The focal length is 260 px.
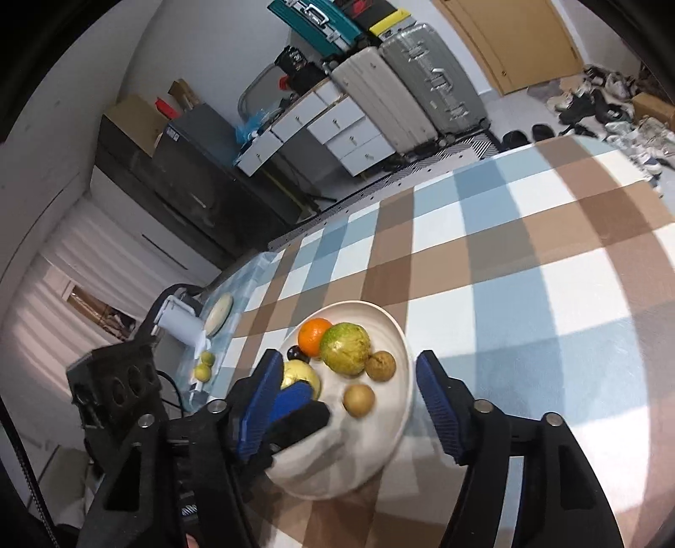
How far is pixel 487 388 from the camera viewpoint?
15.5 cm

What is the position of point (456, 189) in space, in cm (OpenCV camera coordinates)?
(14.0, -13.4, 30.2)

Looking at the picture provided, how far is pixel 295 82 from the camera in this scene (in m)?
1.229

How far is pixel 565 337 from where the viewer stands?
0.131 metres

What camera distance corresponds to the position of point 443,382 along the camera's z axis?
8.9 cm

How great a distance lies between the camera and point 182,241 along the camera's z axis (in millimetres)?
2621

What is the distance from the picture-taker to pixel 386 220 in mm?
368

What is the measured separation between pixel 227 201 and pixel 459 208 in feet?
7.241

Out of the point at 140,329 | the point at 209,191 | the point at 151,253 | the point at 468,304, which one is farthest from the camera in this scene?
the point at 151,253

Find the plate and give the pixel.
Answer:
(397, 337)

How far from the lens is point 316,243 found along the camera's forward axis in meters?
0.483

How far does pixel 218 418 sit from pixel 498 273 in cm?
22.4

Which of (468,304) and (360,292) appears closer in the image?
(468,304)

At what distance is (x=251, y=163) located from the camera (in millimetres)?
1650

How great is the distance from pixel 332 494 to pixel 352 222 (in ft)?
1.289

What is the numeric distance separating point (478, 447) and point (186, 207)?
9.374 ft

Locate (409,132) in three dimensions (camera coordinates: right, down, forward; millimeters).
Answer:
(370, -978, 1359)

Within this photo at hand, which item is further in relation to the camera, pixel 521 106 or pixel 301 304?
pixel 521 106
